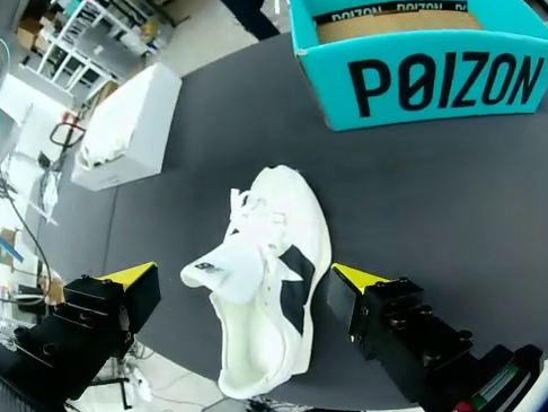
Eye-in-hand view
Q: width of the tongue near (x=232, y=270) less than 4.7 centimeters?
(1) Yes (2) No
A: (2)
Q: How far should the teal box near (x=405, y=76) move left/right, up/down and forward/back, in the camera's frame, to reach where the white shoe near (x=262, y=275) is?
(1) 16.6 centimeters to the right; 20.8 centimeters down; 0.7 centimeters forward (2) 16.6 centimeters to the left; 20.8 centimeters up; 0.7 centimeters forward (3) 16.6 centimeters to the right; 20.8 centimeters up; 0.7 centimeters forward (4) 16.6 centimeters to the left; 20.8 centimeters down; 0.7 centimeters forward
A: (4)
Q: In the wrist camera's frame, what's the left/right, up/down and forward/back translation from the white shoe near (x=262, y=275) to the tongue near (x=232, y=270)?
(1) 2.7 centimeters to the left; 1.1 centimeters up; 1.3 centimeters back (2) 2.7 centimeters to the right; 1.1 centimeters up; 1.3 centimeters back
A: (1)
